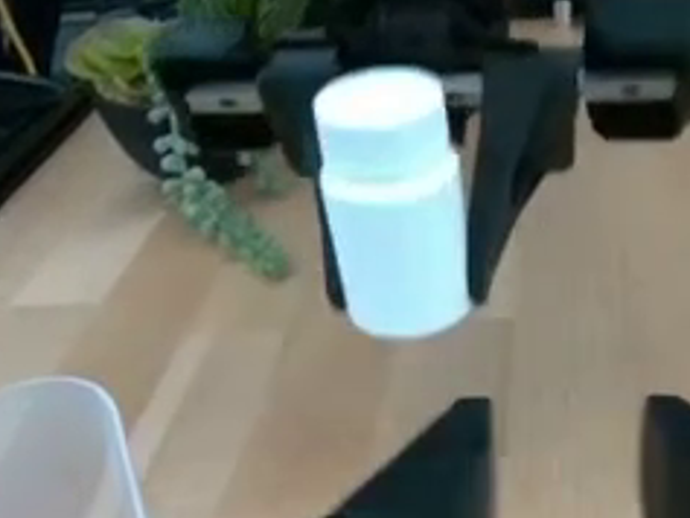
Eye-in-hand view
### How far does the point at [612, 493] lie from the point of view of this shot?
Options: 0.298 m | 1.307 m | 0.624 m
0.298 m

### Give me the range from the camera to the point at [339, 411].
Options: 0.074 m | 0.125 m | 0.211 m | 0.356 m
0.356 m

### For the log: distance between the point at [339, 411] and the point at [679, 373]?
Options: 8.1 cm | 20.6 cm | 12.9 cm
12.9 cm

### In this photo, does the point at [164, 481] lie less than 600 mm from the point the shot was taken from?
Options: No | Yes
Yes

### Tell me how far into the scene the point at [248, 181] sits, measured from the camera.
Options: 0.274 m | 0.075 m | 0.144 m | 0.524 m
0.524 m

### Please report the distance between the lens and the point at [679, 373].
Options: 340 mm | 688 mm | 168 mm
340 mm

